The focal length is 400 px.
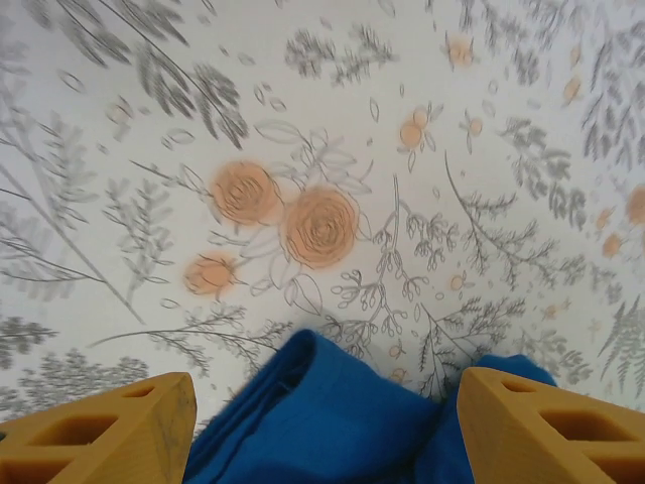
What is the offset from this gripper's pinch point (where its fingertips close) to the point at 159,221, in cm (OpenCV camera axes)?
(-6.6, -4.3, 6.8)

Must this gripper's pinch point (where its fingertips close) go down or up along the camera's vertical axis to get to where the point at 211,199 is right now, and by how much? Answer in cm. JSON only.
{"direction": "up", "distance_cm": 5.3}

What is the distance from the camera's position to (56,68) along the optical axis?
5.33 inches

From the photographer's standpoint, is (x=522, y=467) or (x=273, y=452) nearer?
(x=522, y=467)

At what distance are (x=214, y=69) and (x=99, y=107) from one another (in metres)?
0.045

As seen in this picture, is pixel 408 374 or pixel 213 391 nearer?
pixel 213 391

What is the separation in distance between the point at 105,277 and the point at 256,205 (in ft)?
0.223

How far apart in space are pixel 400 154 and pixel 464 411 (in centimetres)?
13.6

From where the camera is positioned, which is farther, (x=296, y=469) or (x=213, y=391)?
(x=296, y=469)

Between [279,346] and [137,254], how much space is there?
0.266ft

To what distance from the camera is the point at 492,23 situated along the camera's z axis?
0.202 meters

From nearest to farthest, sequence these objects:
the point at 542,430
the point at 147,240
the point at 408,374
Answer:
the point at 542,430, the point at 147,240, the point at 408,374

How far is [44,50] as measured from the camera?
13.3cm

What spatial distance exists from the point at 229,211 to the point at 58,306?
0.076 m

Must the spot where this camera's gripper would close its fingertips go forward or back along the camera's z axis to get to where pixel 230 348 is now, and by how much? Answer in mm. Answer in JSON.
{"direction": "forward", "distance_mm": 94}

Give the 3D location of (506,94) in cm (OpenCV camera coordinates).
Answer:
(10.4, -8.1, 21.6)

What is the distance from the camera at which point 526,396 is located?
0.074 m

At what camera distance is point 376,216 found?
0.664 ft

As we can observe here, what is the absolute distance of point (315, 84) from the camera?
17.3 centimetres

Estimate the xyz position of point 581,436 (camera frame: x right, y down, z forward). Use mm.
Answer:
(48, 35, 71)

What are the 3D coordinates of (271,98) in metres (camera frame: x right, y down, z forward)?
(-0.020, -0.061, 0.167)

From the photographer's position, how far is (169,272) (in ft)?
0.551

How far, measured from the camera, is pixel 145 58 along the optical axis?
0.145 metres

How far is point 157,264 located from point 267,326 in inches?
2.35

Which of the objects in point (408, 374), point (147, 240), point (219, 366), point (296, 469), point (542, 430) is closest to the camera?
point (542, 430)

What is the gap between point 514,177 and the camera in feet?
0.769

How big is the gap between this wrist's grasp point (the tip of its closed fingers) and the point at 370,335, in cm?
13.0
